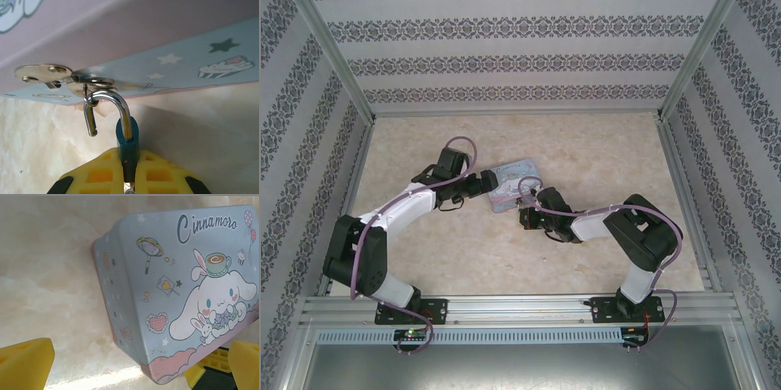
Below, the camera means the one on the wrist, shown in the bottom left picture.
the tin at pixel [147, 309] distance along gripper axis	3.5 centimetres.
